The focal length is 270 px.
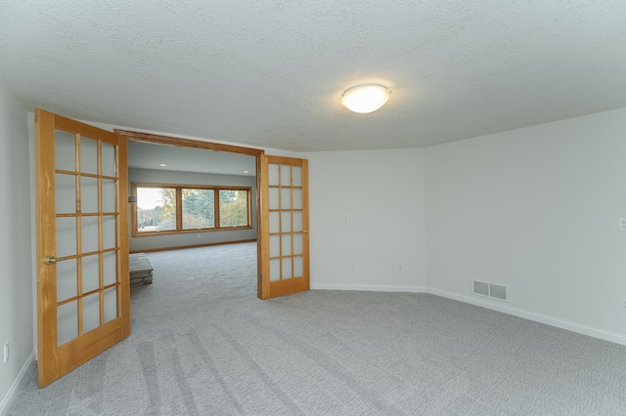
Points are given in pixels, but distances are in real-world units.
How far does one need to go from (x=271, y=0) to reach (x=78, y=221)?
2375mm

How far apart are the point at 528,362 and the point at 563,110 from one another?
231cm

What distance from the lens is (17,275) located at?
208 cm

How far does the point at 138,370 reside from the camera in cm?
220

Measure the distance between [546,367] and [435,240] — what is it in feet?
6.63

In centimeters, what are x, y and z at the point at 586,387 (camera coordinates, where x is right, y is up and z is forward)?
(197, -129, 196)

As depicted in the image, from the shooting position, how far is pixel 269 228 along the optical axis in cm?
401

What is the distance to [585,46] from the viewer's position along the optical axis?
1520 mm

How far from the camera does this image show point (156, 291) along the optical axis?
4352 mm

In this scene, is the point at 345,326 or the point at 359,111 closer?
the point at 359,111

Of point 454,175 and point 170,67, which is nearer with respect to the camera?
point 170,67

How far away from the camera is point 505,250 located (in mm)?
3350

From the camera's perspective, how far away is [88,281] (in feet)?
8.01

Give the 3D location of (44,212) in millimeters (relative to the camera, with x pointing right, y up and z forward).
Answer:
(-1977, -32, 2004)

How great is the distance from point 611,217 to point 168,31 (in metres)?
3.96

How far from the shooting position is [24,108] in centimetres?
233

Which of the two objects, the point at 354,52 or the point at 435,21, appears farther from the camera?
the point at 354,52

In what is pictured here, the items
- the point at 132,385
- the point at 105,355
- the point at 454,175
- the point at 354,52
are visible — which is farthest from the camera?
the point at 454,175

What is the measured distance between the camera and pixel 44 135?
2.03 m

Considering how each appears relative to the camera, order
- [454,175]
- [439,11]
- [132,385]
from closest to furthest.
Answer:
[439,11]
[132,385]
[454,175]

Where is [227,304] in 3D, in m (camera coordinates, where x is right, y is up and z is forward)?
(-1.17, -1.32, 3.73)

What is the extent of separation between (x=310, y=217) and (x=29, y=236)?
3.17 meters

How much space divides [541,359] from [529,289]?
42.8 inches
